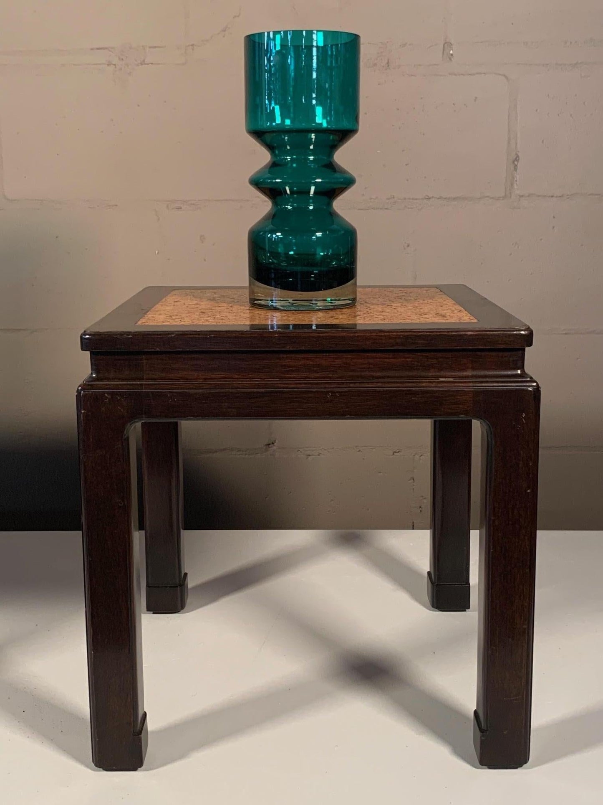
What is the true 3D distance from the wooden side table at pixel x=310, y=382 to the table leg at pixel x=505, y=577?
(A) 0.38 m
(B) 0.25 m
(B) 0.25 m
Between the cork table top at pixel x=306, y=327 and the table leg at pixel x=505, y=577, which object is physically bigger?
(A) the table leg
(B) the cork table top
(B) the cork table top
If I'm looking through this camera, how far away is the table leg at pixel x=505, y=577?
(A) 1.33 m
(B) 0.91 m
(A) 1.33 m
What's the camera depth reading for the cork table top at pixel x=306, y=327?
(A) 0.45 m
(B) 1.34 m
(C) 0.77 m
(B) 1.34 m
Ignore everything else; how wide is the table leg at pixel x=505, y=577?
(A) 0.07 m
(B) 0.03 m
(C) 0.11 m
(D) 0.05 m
(D) 0.05 m
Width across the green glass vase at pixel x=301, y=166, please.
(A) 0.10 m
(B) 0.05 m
(A) 0.10 m
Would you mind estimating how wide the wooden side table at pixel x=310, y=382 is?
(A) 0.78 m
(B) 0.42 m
(B) 0.42 m
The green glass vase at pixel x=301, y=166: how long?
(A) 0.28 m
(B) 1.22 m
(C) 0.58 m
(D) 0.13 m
(A) 0.28 m
